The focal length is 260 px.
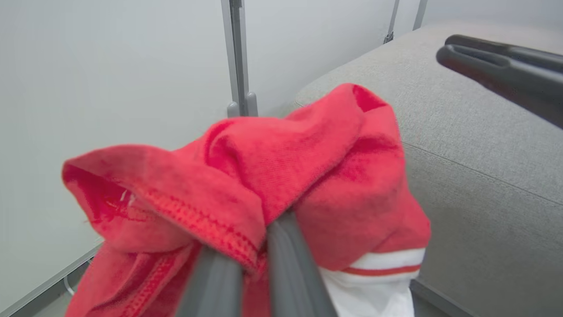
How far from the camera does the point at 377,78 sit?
1.639ft

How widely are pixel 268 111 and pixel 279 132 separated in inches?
30.57

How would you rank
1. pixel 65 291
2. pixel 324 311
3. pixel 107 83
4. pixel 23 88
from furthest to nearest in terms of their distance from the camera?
pixel 65 291, pixel 107 83, pixel 23 88, pixel 324 311

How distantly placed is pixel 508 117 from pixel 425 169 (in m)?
0.146

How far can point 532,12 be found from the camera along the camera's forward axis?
3.006 ft

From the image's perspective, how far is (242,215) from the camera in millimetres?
70

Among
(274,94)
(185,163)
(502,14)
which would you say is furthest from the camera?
(502,14)

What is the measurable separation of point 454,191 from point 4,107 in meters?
0.635

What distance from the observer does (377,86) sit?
475 mm

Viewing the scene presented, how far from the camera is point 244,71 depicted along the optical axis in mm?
692

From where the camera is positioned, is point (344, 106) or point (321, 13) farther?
point (321, 13)

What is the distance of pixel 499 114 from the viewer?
0.382 m

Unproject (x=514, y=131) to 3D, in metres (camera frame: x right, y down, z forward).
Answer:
(0.310, -0.036, 0.355)

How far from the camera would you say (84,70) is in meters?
0.390

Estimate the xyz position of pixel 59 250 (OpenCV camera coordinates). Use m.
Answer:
(-0.440, 0.185, 0.462)

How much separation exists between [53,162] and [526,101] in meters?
0.597

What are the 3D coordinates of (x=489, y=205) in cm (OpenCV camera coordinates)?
(25.0, 5.7, 32.4)

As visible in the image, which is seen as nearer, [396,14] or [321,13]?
[321,13]

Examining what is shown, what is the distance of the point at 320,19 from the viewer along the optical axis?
2.883 feet

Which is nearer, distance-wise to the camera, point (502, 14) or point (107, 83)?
point (107, 83)

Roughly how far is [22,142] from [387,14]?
153.5 centimetres

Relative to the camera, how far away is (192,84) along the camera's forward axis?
57.2 cm

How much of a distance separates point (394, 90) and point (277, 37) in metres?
0.430
